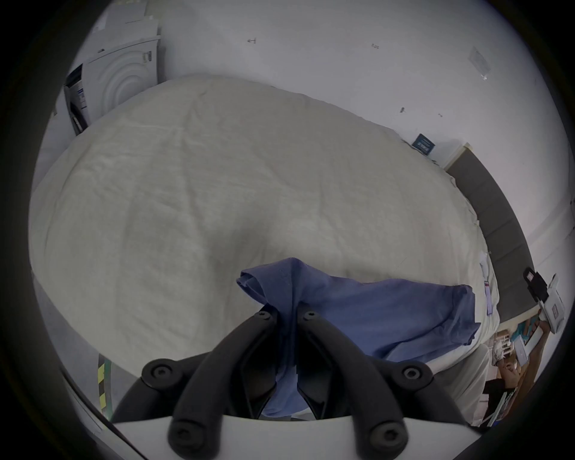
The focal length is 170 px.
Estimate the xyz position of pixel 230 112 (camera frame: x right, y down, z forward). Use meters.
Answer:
(-0.171, -0.353, 0.410)

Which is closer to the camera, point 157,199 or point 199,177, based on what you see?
point 157,199

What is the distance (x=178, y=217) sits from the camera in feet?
0.732

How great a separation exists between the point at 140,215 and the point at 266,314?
0.260m

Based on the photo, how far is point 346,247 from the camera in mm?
277

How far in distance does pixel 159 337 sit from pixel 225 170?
0.944ft

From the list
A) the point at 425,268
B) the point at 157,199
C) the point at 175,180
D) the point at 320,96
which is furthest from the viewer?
the point at 320,96

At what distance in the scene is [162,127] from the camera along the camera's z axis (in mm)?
313

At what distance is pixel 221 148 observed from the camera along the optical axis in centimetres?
31.7

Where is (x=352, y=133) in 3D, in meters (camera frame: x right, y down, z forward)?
(0.246, -0.369, 0.550)

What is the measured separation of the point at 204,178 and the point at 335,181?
267mm

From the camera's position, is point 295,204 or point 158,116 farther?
point 158,116

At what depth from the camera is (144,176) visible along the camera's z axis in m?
0.236

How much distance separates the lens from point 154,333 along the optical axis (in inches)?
5.51

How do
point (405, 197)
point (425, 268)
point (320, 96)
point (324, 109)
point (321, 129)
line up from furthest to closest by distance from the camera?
point (320, 96), point (324, 109), point (321, 129), point (405, 197), point (425, 268)

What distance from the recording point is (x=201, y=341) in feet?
0.514

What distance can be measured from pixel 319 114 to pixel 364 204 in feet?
1.557

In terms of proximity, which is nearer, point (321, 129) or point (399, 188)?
point (399, 188)

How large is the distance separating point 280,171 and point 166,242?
0.240m

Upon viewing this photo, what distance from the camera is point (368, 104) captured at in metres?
0.770

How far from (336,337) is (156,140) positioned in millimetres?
478

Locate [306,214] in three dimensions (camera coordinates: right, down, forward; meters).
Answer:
(0.032, -0.027, 0.288)

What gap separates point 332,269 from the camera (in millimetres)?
250
